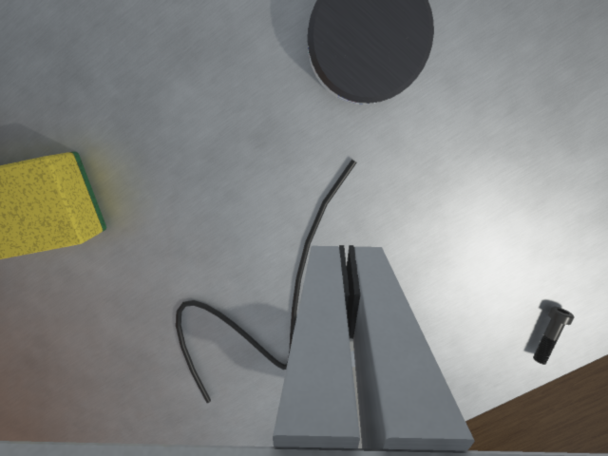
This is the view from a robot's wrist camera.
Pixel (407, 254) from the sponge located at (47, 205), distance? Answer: 296 mm
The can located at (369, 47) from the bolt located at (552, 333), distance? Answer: 298 mm
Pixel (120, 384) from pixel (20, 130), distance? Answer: 257 mm
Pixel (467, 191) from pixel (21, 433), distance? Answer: 525 mm
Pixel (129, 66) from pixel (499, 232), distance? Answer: 334 mm
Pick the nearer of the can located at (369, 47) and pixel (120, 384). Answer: The can located at (369, 47)
